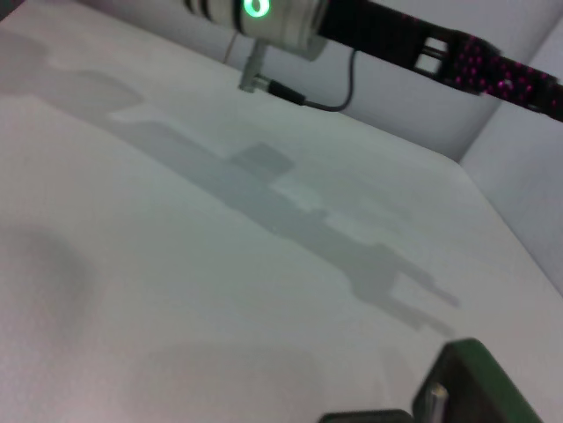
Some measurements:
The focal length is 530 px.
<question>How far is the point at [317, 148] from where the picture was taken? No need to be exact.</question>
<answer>The camera is 59cm from the point at [317, 148].</answer>
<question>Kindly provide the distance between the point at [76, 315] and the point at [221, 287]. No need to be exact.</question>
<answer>About 9cm apart.</answer>
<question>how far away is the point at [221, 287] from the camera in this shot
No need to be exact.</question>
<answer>Approximately 33cm.</answer>
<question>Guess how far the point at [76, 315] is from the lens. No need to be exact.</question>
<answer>Estimated at 26cm.</answer>
